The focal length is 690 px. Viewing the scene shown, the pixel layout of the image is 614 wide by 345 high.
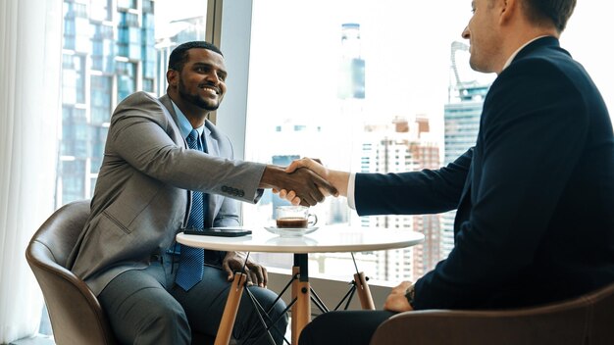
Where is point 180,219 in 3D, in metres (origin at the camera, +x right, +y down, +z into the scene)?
(-0.44, 0.16, 2.42)

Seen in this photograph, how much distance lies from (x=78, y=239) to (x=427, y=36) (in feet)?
5.62

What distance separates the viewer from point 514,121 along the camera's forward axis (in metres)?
1.41

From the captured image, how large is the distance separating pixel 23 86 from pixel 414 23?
2.04 meters

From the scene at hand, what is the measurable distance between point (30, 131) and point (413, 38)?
2.03 m

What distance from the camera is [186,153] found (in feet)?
7.58

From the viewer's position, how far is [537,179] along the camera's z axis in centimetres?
136

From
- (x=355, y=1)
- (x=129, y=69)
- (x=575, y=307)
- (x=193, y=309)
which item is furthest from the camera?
(x=129, y=69)

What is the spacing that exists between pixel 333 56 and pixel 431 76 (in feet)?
1.81

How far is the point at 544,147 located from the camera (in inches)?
53.6

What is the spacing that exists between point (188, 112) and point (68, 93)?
1.46 metres

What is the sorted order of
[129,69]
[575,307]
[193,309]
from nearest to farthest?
[575,307]
[193,309]
[129,69]

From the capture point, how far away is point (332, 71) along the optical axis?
3408 mm

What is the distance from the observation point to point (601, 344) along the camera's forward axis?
4.39 feet

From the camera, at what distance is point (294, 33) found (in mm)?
3539

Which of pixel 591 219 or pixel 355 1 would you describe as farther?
pixel 355 1

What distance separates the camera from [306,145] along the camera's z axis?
3.50 m

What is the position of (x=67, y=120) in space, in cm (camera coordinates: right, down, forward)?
(-135, -30, 386)

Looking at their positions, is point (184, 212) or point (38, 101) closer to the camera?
point (184, 212)

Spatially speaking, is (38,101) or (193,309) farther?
(38,101)

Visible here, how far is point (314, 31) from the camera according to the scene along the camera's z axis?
136 inches

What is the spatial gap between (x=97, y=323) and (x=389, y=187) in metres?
1.00

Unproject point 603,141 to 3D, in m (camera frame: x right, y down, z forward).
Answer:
(0.63, -0.07, 1.45)
